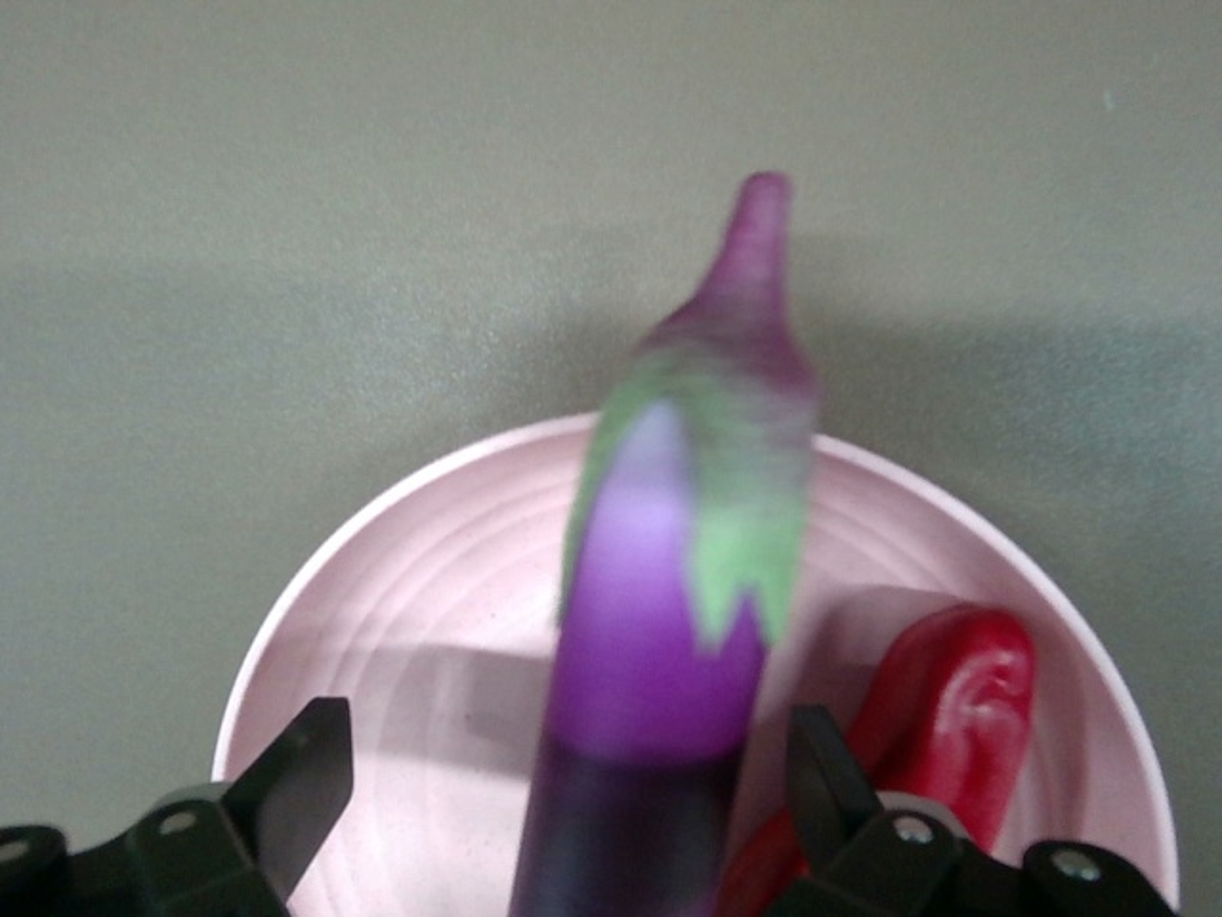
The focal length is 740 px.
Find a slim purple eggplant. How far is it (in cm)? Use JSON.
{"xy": [690, 511], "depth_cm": 11.2}
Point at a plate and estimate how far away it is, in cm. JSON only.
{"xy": [417, 616], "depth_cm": 17.2}
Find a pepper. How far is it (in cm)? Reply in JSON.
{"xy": [940, 730], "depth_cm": 13.8}
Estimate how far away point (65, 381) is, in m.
0.183
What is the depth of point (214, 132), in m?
0.171
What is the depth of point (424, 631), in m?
0.174
